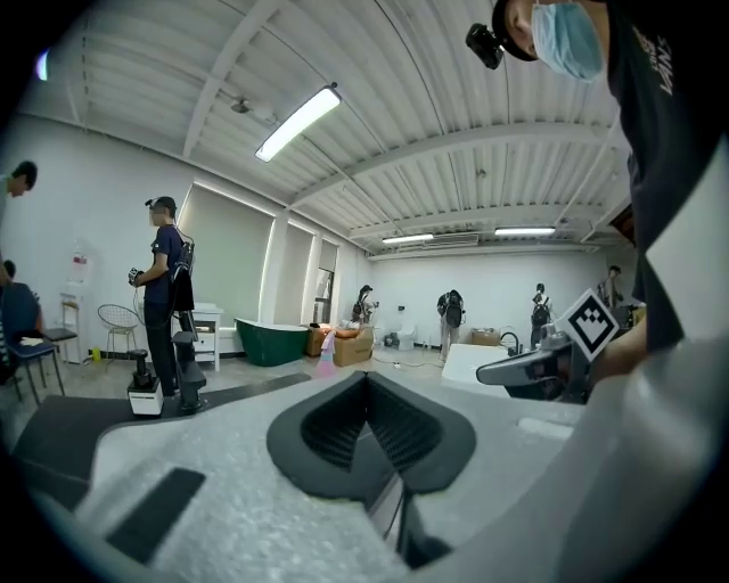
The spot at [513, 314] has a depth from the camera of 338 centimeters.
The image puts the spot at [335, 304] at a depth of 448 centimeters.
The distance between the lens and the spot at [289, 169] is 222 centimeters.
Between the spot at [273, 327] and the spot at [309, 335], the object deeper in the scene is the spot at [309, 335].
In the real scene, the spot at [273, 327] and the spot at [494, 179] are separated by 402 centimeters, point to point.
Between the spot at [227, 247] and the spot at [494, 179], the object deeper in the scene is the spot at [227, 247].
